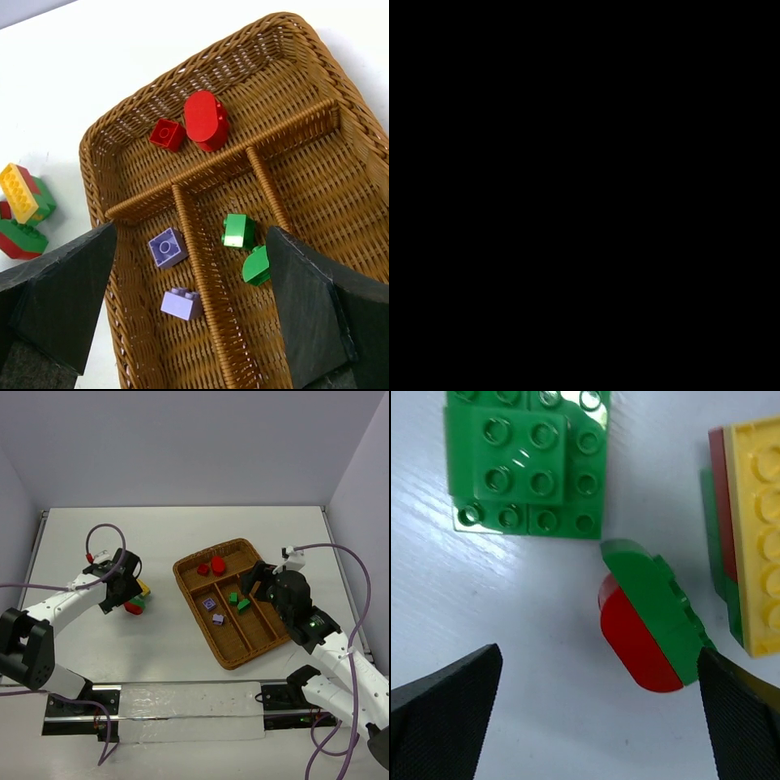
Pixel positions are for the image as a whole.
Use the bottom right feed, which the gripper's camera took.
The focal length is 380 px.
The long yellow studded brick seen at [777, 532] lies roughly 8.6 centimetres from the fingertips.
